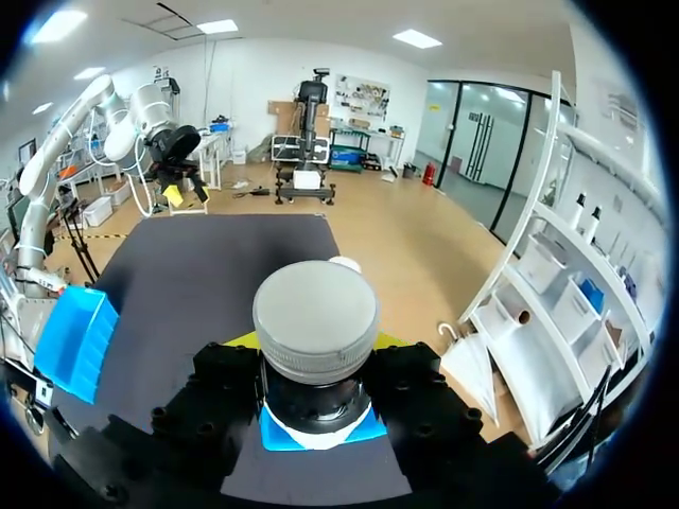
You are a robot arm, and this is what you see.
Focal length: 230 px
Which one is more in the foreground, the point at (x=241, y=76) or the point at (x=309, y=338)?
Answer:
The point at (x=309, y=338)
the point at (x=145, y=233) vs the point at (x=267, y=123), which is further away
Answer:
The point at (x=267, y=123)
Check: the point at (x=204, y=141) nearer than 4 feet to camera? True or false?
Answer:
False
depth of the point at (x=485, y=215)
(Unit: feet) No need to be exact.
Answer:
About 9 feet
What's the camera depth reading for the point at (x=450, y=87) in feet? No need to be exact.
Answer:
About 10 feet
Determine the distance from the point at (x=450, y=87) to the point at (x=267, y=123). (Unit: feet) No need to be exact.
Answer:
About 12 feet
